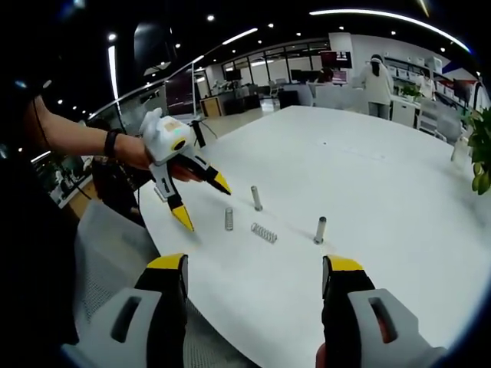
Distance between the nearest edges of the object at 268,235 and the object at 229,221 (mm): 39
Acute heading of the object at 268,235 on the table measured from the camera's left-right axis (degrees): 45
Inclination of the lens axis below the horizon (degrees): 35
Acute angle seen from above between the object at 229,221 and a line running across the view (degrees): 88
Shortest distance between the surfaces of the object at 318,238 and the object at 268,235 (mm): 64
